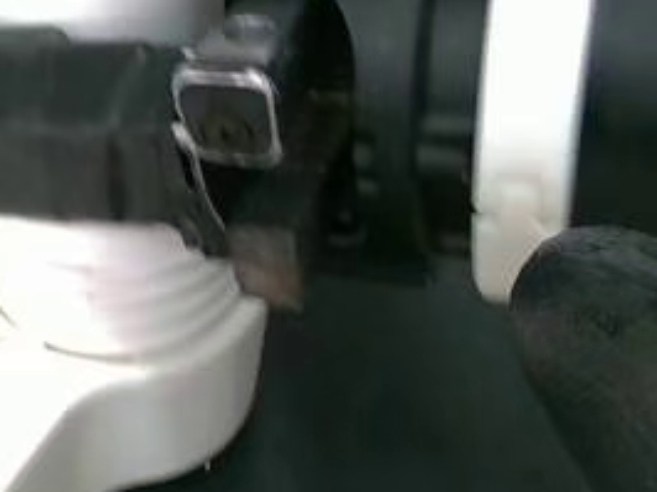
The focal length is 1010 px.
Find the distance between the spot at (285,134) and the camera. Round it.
12 cm
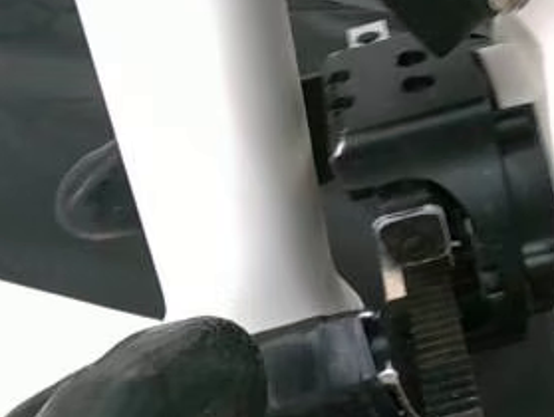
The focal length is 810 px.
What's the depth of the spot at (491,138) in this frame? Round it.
13 cm
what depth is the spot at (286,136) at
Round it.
16 cm
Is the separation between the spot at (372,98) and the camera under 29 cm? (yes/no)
yes
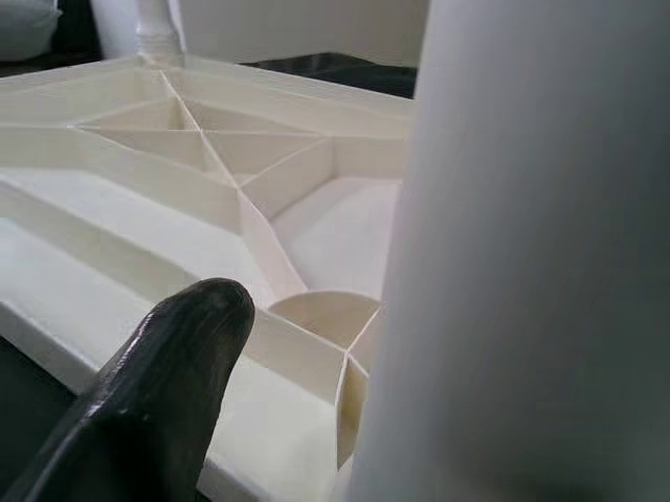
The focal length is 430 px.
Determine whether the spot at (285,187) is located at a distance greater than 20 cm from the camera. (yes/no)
yes
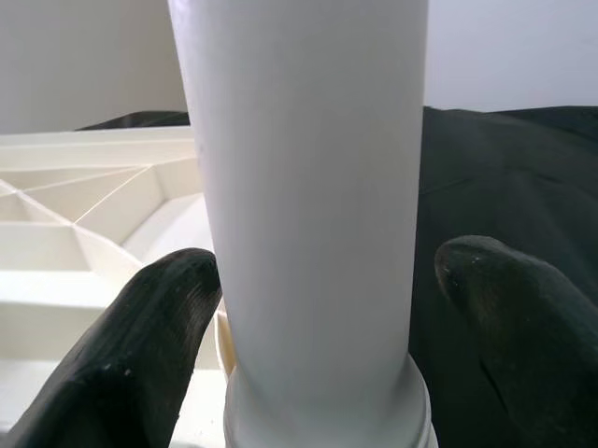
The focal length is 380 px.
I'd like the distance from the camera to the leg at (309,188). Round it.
6 cm
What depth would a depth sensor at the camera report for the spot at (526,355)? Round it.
7 cm
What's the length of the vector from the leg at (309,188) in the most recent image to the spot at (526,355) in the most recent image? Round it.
5 cm
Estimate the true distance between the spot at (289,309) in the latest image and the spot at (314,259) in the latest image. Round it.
1 cm
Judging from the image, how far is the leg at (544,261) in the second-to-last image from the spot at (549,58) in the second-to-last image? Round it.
2 cm
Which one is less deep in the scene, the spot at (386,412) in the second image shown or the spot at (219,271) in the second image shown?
the spot at (386,412) in the second image shown
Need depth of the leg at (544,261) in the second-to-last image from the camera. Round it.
5 cm
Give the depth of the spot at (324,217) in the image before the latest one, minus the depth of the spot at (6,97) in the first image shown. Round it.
15 cm
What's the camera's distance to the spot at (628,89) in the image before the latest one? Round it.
4 cm
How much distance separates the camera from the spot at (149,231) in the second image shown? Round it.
18 cm
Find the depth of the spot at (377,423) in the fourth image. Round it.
8 cm
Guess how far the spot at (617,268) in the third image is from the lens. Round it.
5 cm
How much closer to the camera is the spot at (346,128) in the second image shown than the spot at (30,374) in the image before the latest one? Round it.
4 cm
